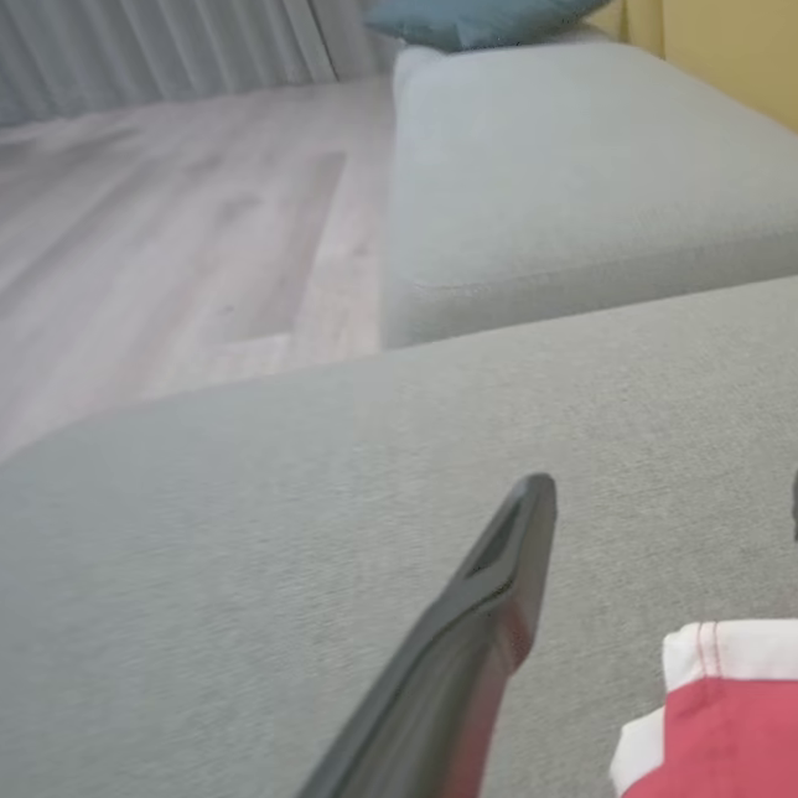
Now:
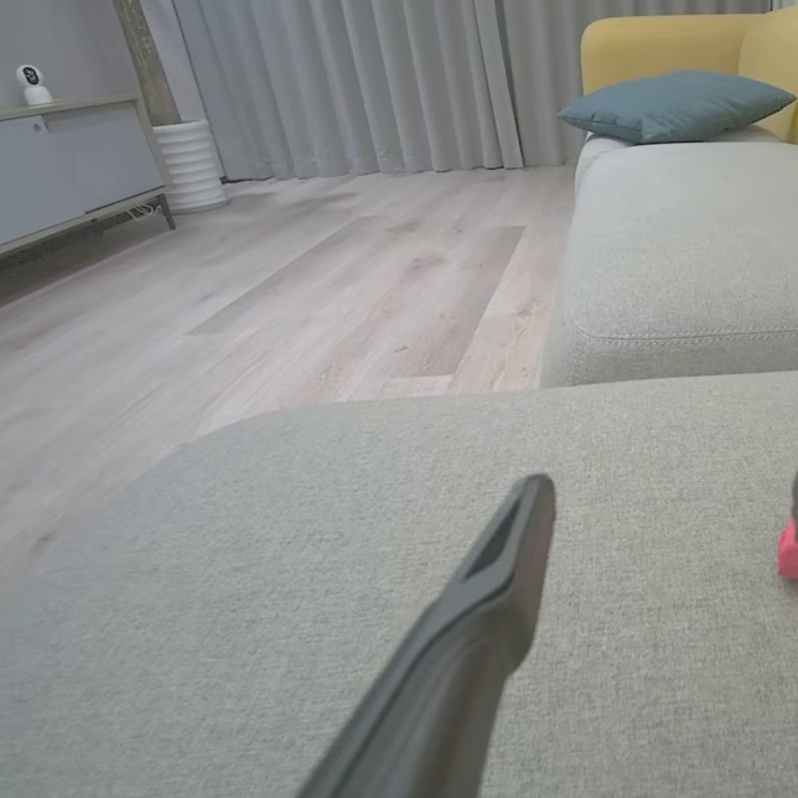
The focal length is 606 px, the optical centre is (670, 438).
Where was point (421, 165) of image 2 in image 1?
[213, 87]
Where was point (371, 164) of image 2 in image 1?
[151, 91]
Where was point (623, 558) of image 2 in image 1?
[460, 523]
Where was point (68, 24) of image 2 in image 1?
out of view
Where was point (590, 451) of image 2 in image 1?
[422, 421]
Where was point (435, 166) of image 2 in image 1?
[230, 87]
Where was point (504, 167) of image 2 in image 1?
[313, 82]
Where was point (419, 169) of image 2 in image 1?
[211, 92]
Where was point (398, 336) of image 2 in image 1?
[221, 296]
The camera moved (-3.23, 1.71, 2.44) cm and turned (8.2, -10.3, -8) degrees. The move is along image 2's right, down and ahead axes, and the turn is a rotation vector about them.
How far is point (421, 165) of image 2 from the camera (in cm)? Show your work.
Match in image 1: (213, 87)
Lens distortion: too large to triangulate
Depth ≈ 338.6 cm
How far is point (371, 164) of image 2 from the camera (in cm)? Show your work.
Match in image 1: (151, 91)
Lens distortion: too large to triangulate
Depth ≈ 336.8 cm
